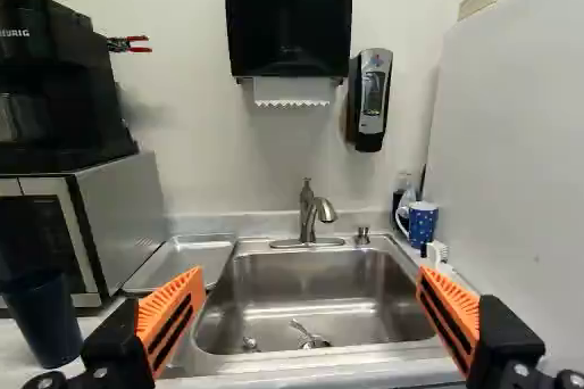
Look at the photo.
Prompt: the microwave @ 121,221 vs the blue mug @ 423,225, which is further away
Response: The blue mug.

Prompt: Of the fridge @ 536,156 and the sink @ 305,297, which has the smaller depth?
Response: The fridge.

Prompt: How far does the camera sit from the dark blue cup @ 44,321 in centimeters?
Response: ~44.7 centimetres.

